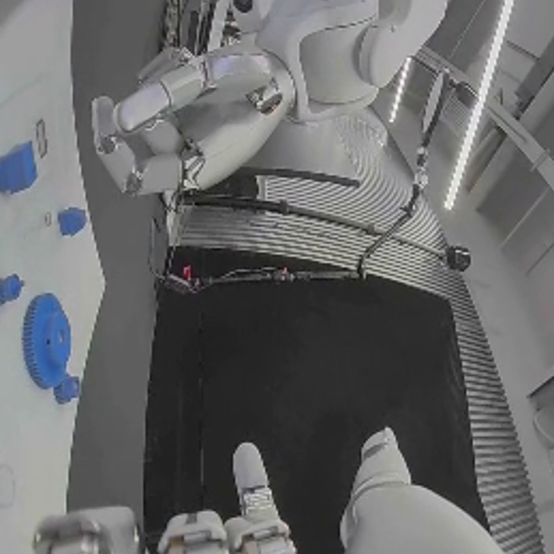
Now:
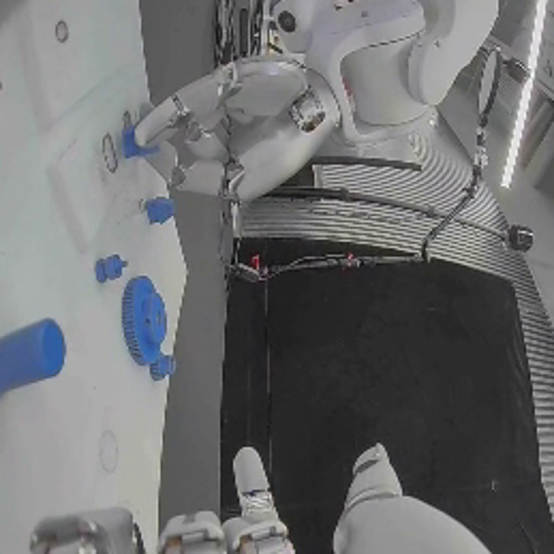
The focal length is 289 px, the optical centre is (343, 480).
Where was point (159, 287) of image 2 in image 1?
[65, 304]
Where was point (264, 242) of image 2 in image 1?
[199, 252]
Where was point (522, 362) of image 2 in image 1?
[458, 377]
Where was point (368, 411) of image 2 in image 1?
[301, 428]
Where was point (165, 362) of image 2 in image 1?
[70, 384]
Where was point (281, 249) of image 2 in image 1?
[215, 260]
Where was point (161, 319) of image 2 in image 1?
[65, 339]
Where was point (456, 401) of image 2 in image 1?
[391, 416]
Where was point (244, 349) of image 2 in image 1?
[175, 364]
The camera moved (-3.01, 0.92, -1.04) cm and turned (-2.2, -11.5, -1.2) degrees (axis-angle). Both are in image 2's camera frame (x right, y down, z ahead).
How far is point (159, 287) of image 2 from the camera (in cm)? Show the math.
In image 1: (65, 304)
Lens distortion: too large to triangulate
Depth ≈ 23.2 cm
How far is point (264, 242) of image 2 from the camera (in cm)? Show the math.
In image 1: (199, 252)
Lens distortion: too large to triangulate
Depth ≈ 87.4 cm
